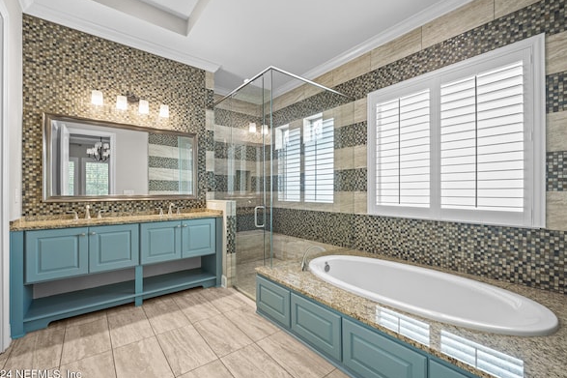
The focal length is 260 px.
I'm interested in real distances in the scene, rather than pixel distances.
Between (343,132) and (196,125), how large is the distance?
74.4 inches

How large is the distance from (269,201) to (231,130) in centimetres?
105

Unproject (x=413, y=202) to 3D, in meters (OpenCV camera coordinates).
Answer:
(1.23, 0.13, 2.46)

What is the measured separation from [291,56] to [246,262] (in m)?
2.53

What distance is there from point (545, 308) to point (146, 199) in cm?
347

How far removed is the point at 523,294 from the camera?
172 centimetres

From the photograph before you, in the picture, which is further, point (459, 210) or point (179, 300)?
point (179, 300)

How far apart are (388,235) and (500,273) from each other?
914 millimetres

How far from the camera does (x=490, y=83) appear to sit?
78.6 inches

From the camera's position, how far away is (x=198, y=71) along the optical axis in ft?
11.3

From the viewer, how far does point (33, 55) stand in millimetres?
2437

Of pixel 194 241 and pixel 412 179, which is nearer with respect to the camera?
pixel 412 179

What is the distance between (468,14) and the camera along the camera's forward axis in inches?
82.3

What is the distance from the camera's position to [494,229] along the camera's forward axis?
198 cm

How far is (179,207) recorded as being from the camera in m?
3.26

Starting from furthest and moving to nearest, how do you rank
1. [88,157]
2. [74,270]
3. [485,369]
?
[88,157] > [74,270] > [485,369]

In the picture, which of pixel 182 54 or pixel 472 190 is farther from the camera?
pixel 182 54

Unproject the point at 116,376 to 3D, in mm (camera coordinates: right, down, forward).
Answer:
(-1053, 1180, 1668)

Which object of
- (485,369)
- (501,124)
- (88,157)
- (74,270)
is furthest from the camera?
(88,157)

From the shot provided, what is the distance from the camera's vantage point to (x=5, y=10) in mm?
1859

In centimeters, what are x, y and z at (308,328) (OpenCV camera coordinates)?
(18, 100, 188)

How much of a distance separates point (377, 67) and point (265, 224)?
2.05m

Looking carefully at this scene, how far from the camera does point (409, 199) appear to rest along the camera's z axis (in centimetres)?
249
